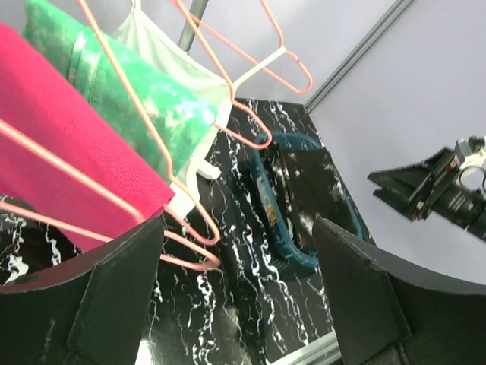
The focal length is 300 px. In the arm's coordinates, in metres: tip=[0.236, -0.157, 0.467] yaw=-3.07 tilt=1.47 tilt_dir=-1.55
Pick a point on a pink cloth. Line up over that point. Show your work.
Pink cloth: pixel (41, 106)
Where the gripper would land: (118, 333)
Error right in the image ≈ -0.141 m
Error up in the image ≈ 0.137 m
Image right, in the arm's axes = (cos(yaw), sin(yaw)) = (cos(-3.07), sin(-3.07)) = (-0.997, -0.072)
Image up, in the arm's axes = (-sin(yaw), cos(yaw)) = (0.072, -0.997)
Move = error right × image right + error up × image up = -0.141 × (-0.997, -0.072) + 0.137 × (0.072, -0.997) = (0.150, -0.126) m
Target = tip + move = (0.236, -0.157) + (0.150, -0.126) = (0.386, -0.283) m
Distance to move = √(0.150² + (-0.126)²) = 0.196 m
Lined up before moving (within 0.02 m)? 0.196 ≥ 0.02, so no
